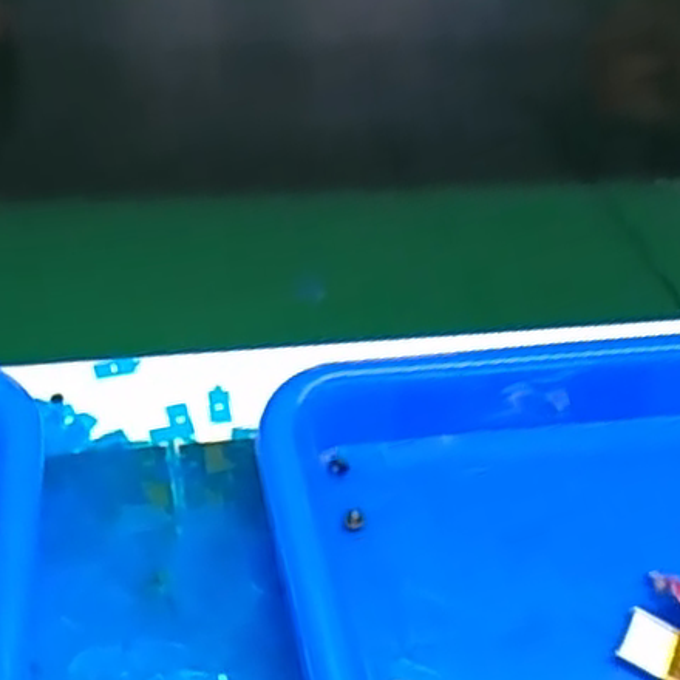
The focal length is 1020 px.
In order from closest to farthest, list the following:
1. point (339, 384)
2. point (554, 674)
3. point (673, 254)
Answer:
point (554, 674) → point (339, 384) → point (673, 254)

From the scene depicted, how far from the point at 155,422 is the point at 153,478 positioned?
2.2 centimetres

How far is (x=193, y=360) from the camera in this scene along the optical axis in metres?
0.375

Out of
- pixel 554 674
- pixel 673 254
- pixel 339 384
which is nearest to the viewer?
pixel 554 674

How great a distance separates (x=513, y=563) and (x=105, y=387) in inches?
6.06

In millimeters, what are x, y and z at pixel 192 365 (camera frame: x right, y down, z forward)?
(-54, 9, 372)

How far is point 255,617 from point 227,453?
0.063 metres

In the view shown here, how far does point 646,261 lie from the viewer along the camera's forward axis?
1306mm

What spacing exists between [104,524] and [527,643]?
138mm

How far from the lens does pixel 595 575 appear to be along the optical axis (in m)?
0.332

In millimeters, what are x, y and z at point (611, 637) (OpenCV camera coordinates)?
(83, 91, 311)

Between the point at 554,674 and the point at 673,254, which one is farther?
the point at 673,254

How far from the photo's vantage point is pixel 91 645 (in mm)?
294

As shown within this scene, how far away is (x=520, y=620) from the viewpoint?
319 mm

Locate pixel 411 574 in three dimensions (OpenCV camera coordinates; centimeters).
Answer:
(2.3, 7.5, 32.4)

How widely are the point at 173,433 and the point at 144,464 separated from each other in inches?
0.64

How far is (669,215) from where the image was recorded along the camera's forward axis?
1276 mm

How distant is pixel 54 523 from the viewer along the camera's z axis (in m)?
0.319

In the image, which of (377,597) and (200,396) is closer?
(377,597)

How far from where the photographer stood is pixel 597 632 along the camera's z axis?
31.4 cm

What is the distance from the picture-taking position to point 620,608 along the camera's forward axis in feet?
1.050

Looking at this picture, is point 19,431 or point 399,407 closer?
point 19,431
